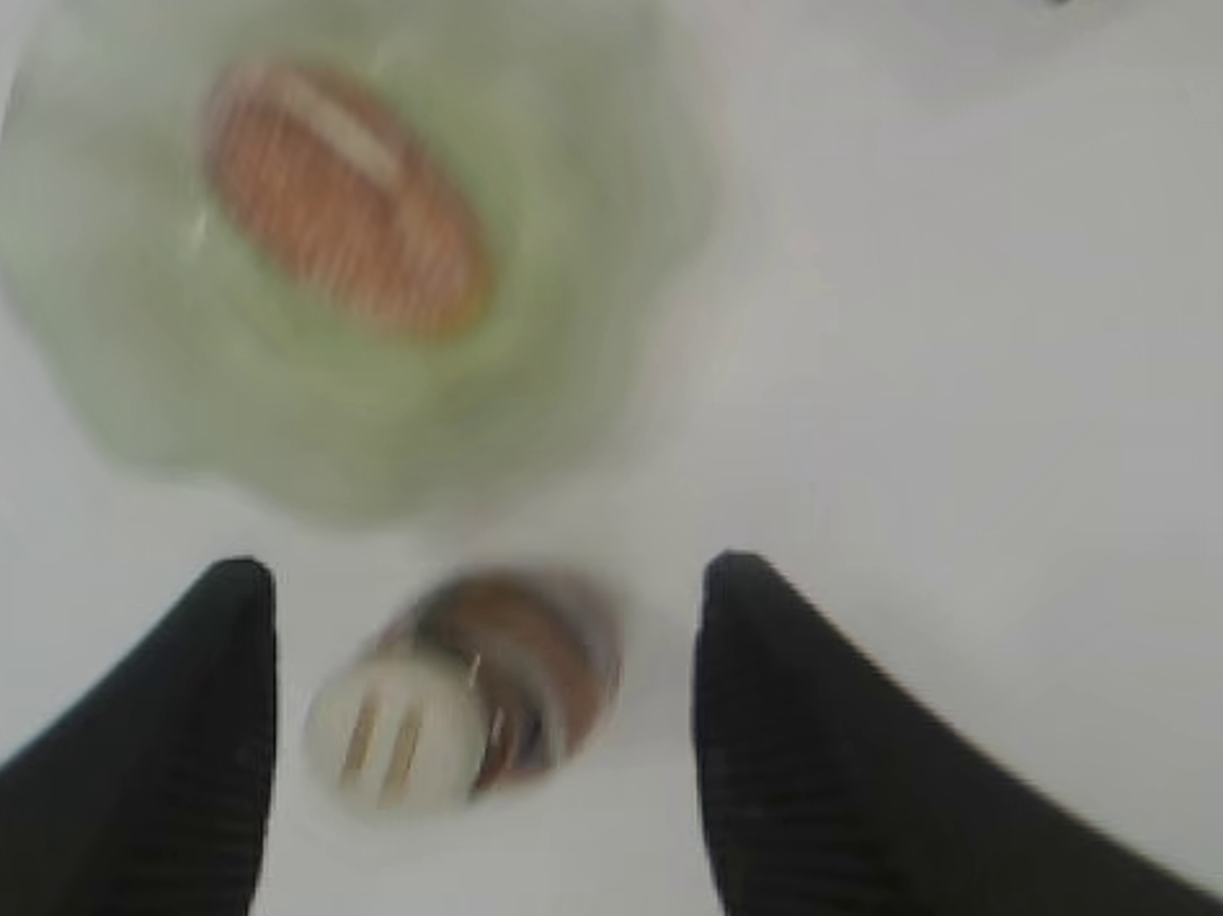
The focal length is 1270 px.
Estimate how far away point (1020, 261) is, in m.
0.372
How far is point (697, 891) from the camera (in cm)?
36.6
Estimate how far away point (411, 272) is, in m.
0.364
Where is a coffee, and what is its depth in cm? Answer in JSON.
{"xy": [465, 718], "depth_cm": 22.8}
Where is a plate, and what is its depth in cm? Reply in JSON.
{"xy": [127, 385], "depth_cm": 39.0}
